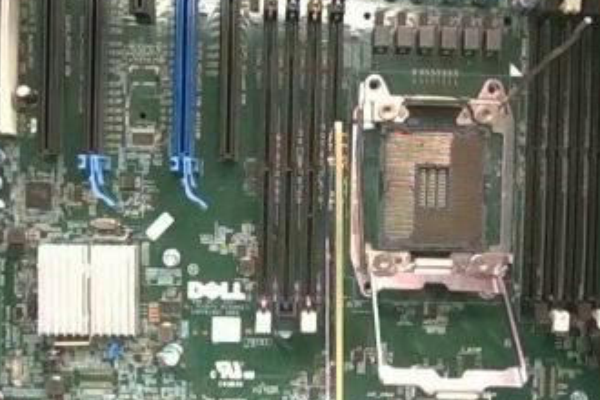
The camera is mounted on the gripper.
> How much is the width of the heatsink at 86,282?
I'd say 46 millimetres.
> What's the distance from my viewpoint to the motherboard?
Estimated at 334 millimetres.
